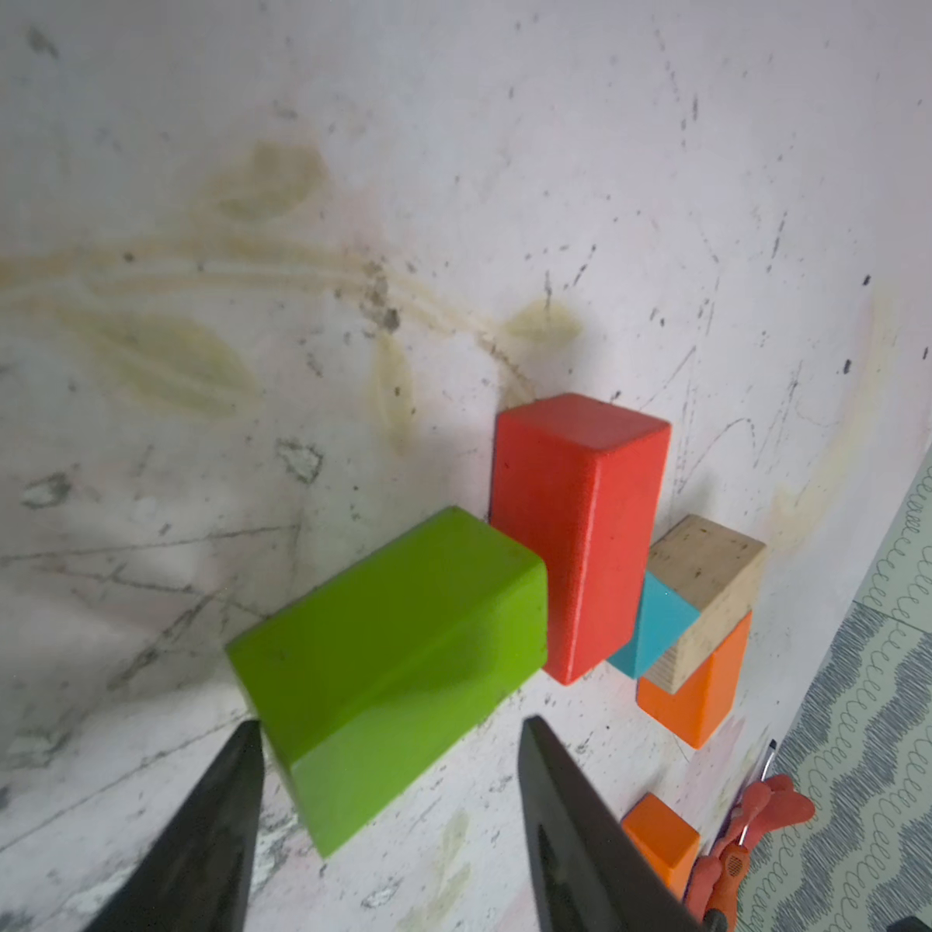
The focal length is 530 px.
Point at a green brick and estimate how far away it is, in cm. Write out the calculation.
Location: (380, 668)
Edge pixels: (274, 752), (545, 579)
Apparent size = √((545 - 274)² + (752 - 579)²) = 322 px
Actual size ≈ 6.1 cm
Depth = focal length × actual size / apparent size = 530 × 6.1 / 322 = 10.0 cm
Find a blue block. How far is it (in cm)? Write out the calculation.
Location: (665, 616)
Edge pixels: (614, 666), (674, 591)
Apparent size = √((674 - 614)² + (666 - 591)²) = 96 px
Actual size ≈ 2.7 cm
Depth = focal length × actual size / apparent size = 530 × 2.7 / 96 = 14.9 cm
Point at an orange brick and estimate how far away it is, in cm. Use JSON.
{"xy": [660, 832], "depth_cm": 28.7}
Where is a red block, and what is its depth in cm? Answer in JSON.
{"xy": [582, 454], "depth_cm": 11.0}
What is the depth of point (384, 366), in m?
0.104
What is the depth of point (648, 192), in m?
0.136
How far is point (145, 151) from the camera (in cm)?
7.1
